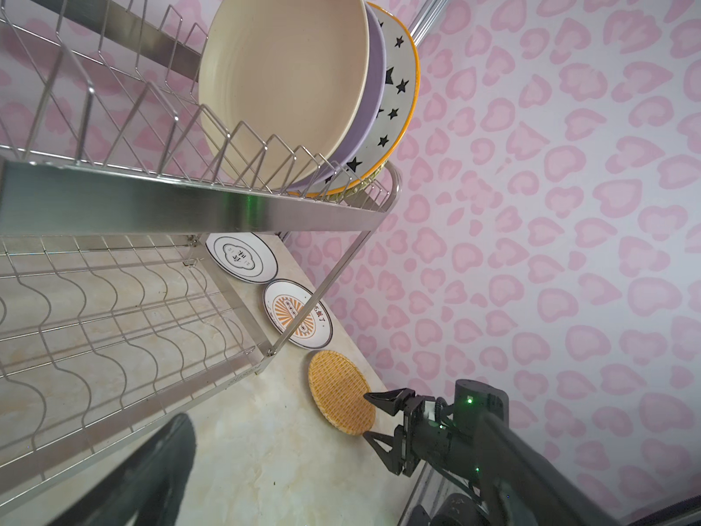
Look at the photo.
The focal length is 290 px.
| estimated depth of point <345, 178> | 0.32 m |
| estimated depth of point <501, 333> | 0.71 m |
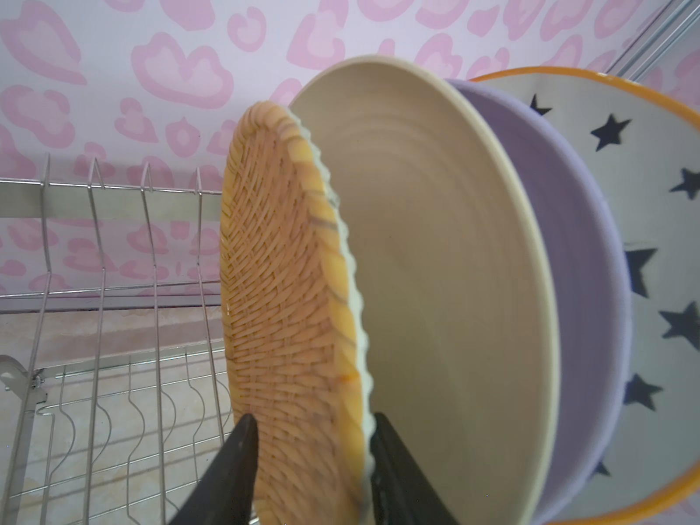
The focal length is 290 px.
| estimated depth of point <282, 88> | 0.35 m |
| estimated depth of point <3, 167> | 0.29 m |
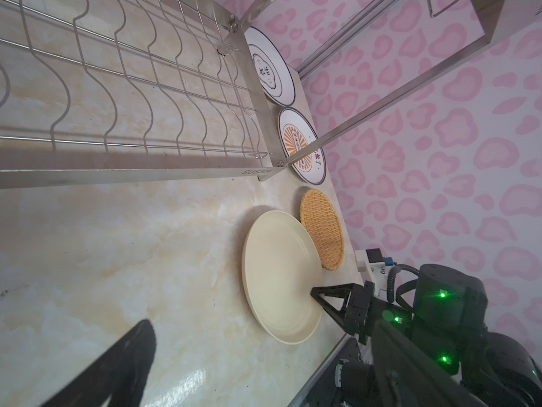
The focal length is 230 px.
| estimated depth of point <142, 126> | 0.29 m |
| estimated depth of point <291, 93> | 0.63 m |
